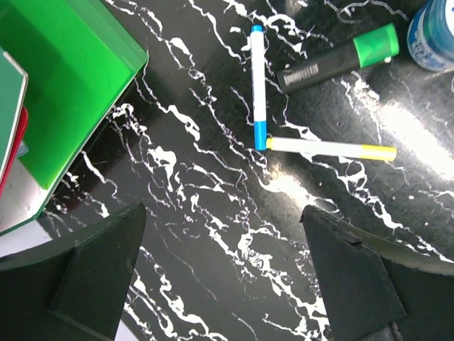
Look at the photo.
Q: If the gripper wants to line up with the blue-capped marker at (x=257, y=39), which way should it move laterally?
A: right
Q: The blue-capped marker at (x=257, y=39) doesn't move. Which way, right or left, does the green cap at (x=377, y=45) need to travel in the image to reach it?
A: left
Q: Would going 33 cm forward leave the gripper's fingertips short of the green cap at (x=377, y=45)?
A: No
